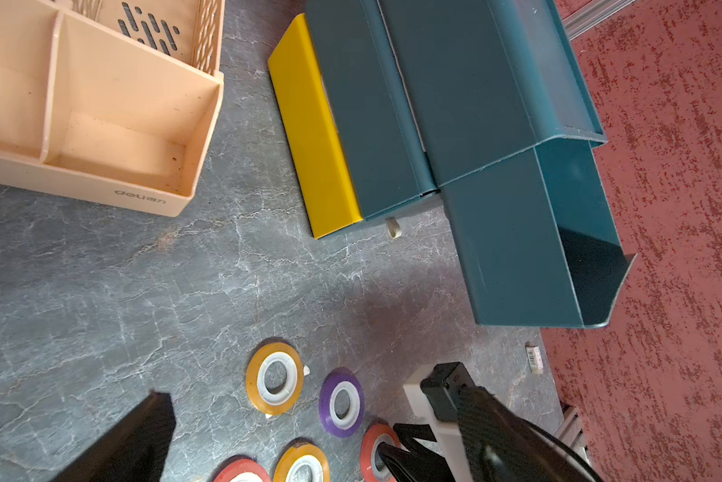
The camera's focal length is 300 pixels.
Is the target, the yellow strip at (294, 70), left or right of where the fingers are?
Left for the yellow strip at (294, 70).

Quick one: lateral offset from the jaws to the purple roll at (342, 384), in centimetres?
For the purple roll at (342, 384): 2.6 cm right.

how far is the purple roll at (342, 384) in front of gripper along the direction its pointing
Measure in centimetres.
14.6 cm ahead.

In the direction the gripper is pointing, how far off is the yellow strip at (294, 70), in centimetres?
Roughly 27.9 cm.

